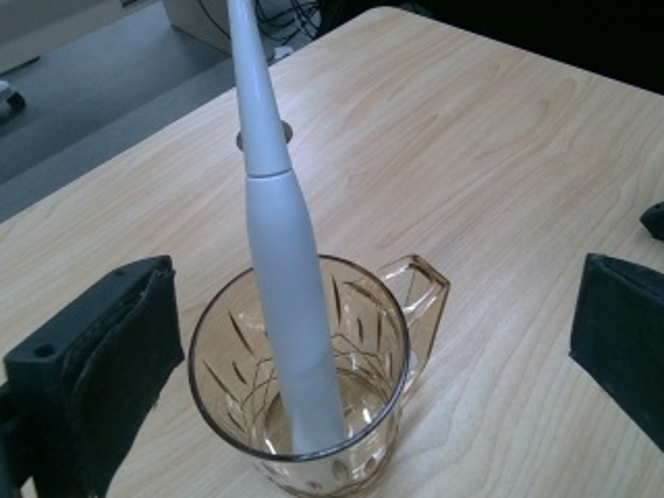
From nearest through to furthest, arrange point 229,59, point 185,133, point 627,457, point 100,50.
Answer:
point 627,457 → point 185,133 → point 229,59 → point 100,50

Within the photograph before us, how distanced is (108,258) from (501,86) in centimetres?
35.7

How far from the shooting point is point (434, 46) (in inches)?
17.94

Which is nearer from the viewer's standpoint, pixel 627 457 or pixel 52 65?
pixel 627 457

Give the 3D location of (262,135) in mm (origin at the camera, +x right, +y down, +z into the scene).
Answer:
(-22, -36, 141)

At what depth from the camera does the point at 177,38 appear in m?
1.801

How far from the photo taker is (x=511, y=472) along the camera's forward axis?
0.214m

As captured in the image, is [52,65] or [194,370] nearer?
[194,370]

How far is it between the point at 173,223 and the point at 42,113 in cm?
158.1

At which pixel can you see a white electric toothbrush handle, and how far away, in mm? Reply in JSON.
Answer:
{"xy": [287, 272], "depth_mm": 155}

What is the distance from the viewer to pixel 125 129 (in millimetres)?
1453

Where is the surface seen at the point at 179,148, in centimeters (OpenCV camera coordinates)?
(-13.4, -8.8, 39.3)

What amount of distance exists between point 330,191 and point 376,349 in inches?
6.39

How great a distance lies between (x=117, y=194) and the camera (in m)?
0.364

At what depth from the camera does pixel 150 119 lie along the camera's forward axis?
1.473 meters

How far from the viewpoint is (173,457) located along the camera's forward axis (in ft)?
0.763

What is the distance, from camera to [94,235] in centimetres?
33.7

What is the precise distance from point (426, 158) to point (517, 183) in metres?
0.070
